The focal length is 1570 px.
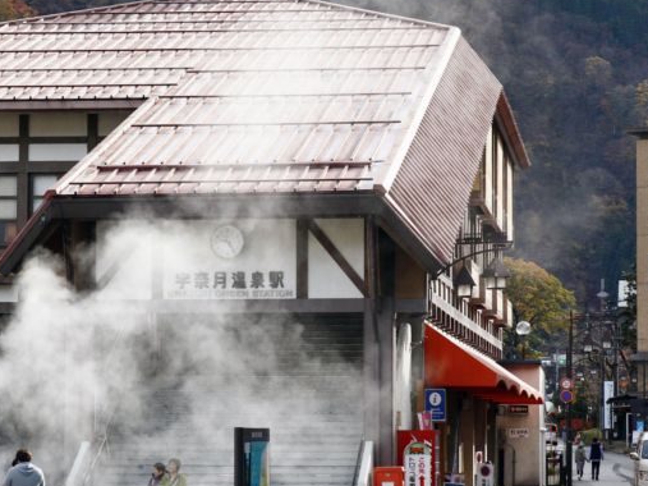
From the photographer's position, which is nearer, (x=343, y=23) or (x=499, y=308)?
(x=343, y=23)

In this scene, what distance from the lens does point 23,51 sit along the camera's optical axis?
36.1 m

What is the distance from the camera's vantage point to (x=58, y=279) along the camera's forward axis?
2878 centimetres

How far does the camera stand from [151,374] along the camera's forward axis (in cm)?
2913

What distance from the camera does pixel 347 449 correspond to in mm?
28066

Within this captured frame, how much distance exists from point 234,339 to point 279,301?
1634 millimetres

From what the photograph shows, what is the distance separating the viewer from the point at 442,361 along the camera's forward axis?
108ft

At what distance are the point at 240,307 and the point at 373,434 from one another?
128 inches

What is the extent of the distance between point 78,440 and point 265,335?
3.88m

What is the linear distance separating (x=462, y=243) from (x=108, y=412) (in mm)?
15167

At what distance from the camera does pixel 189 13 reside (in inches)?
1570

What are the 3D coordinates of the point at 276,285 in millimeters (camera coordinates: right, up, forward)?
(-838, -759, 27831)

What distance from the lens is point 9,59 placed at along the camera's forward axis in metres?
35.2

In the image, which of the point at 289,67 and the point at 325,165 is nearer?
the point at 325,165

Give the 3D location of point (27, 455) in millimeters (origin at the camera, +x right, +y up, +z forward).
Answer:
(-3675, -2638, 19463)

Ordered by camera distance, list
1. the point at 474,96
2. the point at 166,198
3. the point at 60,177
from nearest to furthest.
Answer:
the point at 166,198 → the point at 60,177 → the point at 474,96

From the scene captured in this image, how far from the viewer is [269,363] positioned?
2907cm

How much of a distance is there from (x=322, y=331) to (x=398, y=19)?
12.1m

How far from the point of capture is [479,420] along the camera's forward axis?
150 feet

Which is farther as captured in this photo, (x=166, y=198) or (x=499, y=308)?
(x=499, y=308)

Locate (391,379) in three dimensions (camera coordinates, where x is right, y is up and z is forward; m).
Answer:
(1.20, -2.41, 27.70)

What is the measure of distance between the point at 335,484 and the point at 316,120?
7.52 m

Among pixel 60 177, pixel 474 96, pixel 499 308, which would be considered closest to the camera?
pixel 60 177
